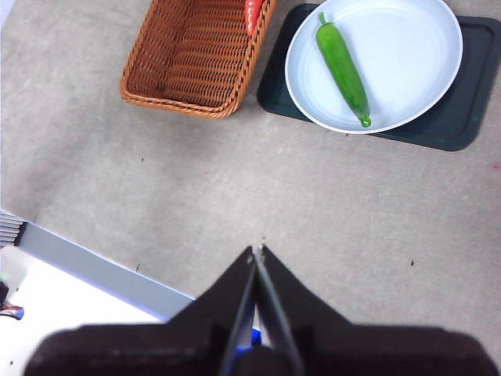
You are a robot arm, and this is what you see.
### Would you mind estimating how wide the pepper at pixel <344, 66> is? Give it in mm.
29 millimeters.

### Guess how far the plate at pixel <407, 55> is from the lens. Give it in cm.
42.2 centimeters.

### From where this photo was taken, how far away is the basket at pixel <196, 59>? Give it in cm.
53.3 centimeters.

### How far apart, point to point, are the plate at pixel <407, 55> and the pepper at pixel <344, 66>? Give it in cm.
7.8 centimeters.

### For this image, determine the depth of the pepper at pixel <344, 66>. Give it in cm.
41.7 centimeters.

